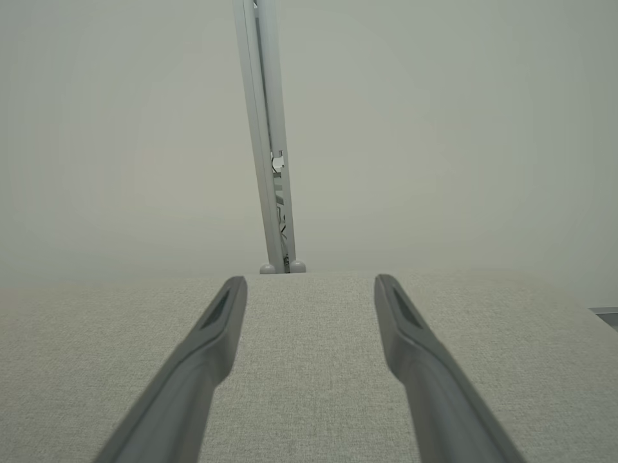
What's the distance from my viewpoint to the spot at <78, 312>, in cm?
38.0 centimeters
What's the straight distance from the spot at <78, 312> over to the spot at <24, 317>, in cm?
7.0 centimeters
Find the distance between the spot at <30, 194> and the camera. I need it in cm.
70.7 centimeters
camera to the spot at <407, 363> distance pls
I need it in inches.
3.1 inches
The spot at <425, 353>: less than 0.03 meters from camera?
no
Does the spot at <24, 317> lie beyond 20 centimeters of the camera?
yes
